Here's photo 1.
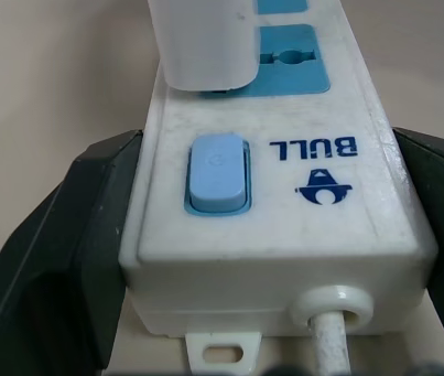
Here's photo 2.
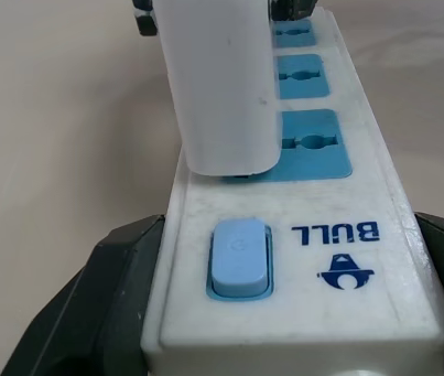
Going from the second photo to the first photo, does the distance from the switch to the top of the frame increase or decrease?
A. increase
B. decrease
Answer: B. decrease
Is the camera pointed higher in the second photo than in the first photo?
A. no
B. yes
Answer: B. yes
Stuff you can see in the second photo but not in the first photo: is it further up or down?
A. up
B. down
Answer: A. up
